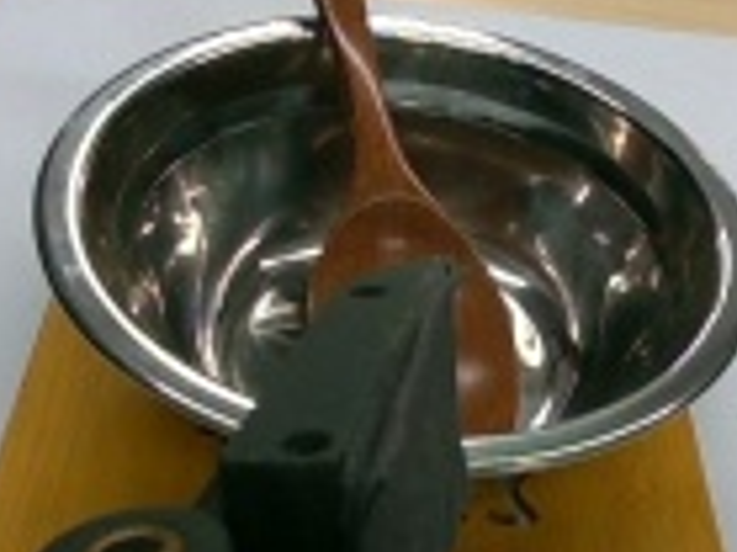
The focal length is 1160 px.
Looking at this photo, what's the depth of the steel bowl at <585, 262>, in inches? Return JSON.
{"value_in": 10.3}
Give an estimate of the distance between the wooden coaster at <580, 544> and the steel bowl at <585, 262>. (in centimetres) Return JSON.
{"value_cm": 6.7}
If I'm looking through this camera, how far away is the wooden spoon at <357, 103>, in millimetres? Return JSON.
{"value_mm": 262}
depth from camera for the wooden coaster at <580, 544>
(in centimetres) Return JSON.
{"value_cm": 22.7}
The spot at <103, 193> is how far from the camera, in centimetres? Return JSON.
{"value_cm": 23.4}
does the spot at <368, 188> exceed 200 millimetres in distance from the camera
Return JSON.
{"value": true}
